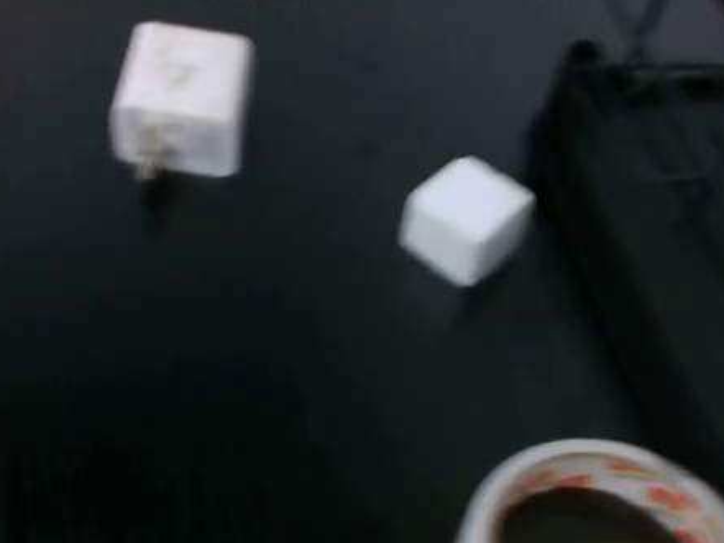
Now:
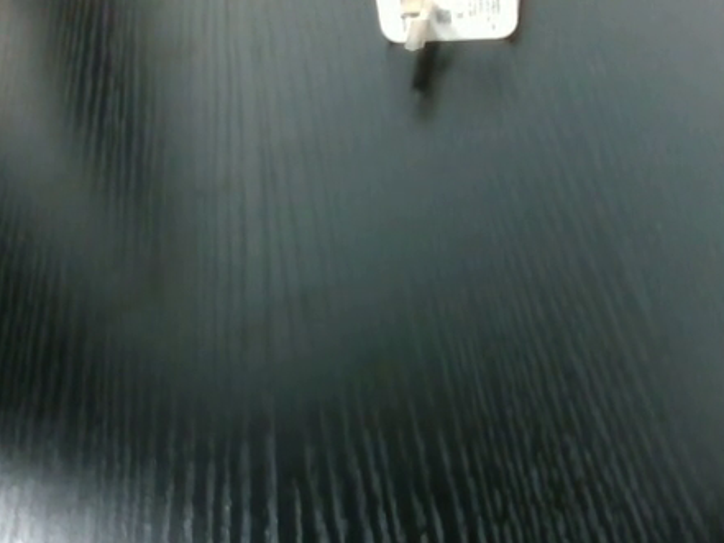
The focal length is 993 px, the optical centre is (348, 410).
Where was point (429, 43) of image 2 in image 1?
[159, 171]
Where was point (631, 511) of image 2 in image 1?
out of view
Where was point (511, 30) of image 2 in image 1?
[230, 172]
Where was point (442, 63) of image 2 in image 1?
[170, 189]
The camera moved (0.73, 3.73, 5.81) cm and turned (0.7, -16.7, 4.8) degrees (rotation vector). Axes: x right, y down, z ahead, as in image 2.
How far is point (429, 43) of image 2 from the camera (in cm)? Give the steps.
In image 1: (159, 171)
Lens distortion: small
Without the rotation = (159, 171) rotated by (-0.7, 16.7, -4.8) degrees = (432, 192)
Shift in y = 192 - 43 = 149 px
Pixels from centre = 192 - 410 = -218 px
Depth = (focal length * move down - pixels from centre * move ahead) / shift = (993 * 3.73 - (-218) * 5.81) / 149 = (3703.89 - (-1266.58)) / 149 = 4970.47 / 149 = 33.4 cm
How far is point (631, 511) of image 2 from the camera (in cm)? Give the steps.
In image 1: out of view, so can't triangulate
Estimated depth ≈ 23.8 cm
